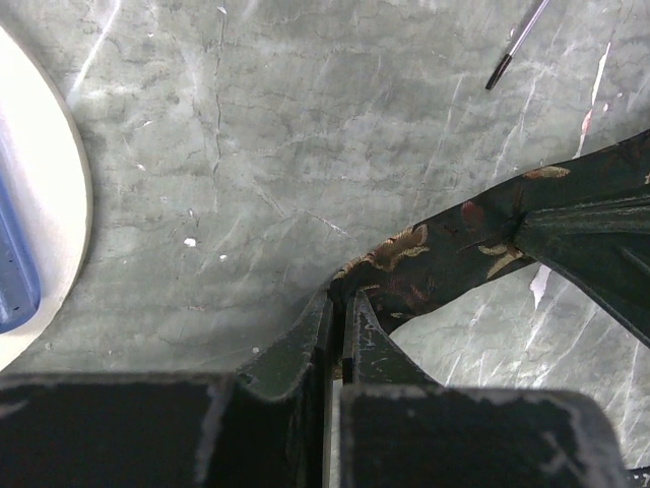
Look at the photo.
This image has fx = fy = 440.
the depth at the spot at pixel 152,108? No need to be exact. ~13 cm
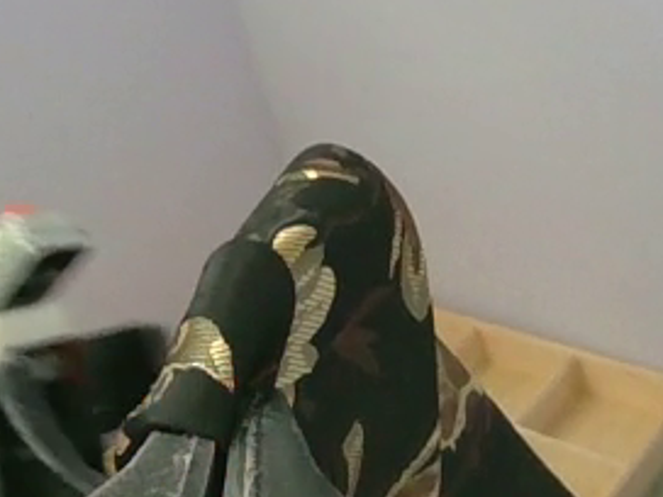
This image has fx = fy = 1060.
the depth at the spot at pixel 54,132? No need to be exact. ~97 cm
